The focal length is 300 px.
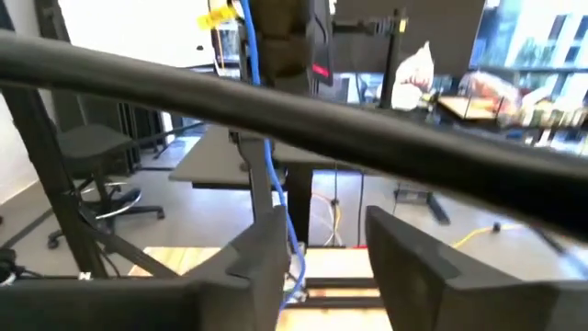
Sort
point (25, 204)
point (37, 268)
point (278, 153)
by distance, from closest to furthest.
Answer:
point (278, 153)
point (37, 268)
point (25, 204)

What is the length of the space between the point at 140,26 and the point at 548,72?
3921 mm

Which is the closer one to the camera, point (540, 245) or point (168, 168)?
point (540, 245)

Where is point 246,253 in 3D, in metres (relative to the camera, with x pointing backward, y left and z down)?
(-0.069, 0.012, 0.020)

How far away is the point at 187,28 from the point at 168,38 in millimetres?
202

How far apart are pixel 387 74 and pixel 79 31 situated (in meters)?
2.101

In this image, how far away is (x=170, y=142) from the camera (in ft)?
10.729

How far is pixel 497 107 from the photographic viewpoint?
6.202ft

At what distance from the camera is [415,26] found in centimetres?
284.3

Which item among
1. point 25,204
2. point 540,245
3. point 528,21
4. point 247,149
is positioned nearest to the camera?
point 247,149

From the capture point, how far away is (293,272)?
70.1cm

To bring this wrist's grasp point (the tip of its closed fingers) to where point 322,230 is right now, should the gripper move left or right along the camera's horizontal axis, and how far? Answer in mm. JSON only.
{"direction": "right", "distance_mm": 147}

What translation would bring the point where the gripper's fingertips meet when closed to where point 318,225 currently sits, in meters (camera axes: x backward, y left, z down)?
(-2.025, -0.125, 0.406)

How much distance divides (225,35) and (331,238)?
6.891 ft

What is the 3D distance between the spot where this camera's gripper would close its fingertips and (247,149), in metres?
0.445

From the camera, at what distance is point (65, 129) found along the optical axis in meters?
2.226

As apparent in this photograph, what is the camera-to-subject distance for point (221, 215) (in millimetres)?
2184

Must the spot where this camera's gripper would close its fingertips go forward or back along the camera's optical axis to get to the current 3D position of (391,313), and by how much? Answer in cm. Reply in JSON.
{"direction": "back", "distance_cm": 2.7}

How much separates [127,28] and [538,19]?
3745 mm

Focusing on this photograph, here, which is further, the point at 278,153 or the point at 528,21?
the point at 528,21

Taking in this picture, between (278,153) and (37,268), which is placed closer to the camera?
(278,153)

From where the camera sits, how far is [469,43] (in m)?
2.893

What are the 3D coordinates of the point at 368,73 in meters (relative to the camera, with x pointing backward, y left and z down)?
(-2.958, -0.692, -0.932)

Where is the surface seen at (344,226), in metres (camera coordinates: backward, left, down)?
(-2.129, -0.319, 0.431)

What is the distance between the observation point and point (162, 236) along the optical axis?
1.953 meters

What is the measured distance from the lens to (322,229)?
2.093 metres

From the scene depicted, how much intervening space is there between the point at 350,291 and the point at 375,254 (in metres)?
0.649
